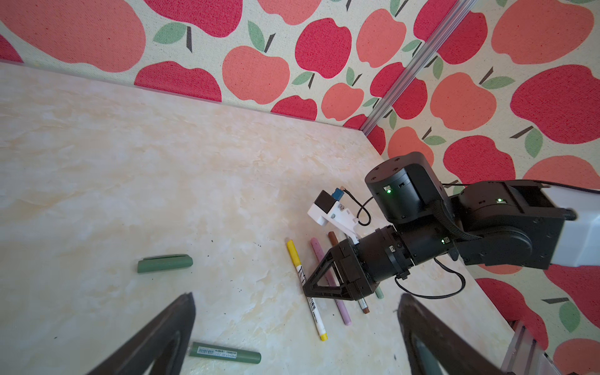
Compute the norm of the vector from the slim dark green marker pen near (225, 353) to point (248, 350). In mm, please. Just the number.
32
Depth reading at the slim dark green marker pen near (225, 353) (mm)? Just the number.
232
How distant is the stubby dark green plastic cap near (164, 263) from point (362, 50) (mm)? Just the number.
714
From the camera, how far is point (362, 50) (mm)? Just the number.
645
How far into the scene is point (447, 72), counting from the camera (mm)? Just the number.
683
What's the depth to point (527, 241) (mm)? Just the number.
189
Depth comparison between point (311, 301) and the stubby dark green plastic cap near (164, 263): which is farther?
point (311, 301)
